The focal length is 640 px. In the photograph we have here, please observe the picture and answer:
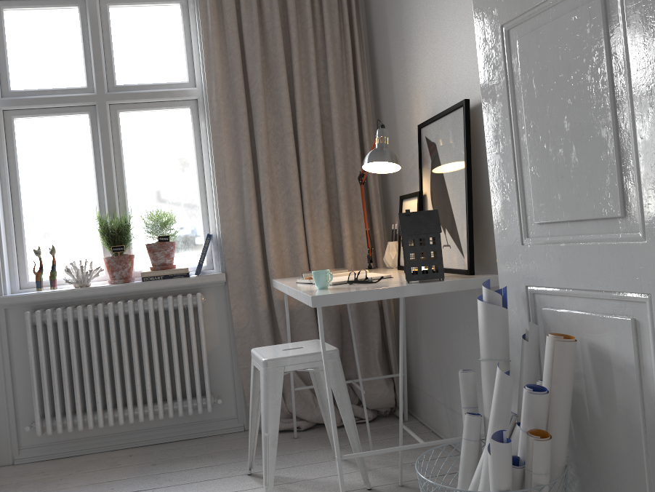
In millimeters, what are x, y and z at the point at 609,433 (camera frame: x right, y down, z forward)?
(668, 443, 1548)

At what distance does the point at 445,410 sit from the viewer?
2.89m

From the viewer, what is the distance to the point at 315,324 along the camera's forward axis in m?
3.27

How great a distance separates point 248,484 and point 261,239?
1206mm

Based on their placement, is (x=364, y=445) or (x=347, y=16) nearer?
(x=364, y=445)

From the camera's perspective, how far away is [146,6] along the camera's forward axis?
133 inches

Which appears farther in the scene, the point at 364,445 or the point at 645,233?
the point at 364,445

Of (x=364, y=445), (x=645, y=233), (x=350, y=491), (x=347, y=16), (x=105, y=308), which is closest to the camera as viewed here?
(x=645, y=233)

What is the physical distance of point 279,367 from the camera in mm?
2389

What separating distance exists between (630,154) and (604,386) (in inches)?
21.6

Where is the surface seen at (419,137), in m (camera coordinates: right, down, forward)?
(0.39, -0.46, 2.72)

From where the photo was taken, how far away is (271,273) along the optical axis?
10.5 feet

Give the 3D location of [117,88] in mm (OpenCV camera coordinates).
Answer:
(-1098, -822, 3334)

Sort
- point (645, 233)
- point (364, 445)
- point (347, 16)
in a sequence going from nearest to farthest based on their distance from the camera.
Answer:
point (645, 233)
point (364, 445)
point (347, 16)

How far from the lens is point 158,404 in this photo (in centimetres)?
315

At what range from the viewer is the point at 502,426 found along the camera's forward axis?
4.97 ft

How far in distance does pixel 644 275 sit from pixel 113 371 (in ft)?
8.54

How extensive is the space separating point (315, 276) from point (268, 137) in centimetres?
125

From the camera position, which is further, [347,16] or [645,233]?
[347,16]

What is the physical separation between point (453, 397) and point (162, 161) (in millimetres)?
1894

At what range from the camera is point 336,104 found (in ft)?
10.8

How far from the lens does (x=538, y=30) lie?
5.38 ft

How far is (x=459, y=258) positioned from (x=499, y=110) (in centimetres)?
69
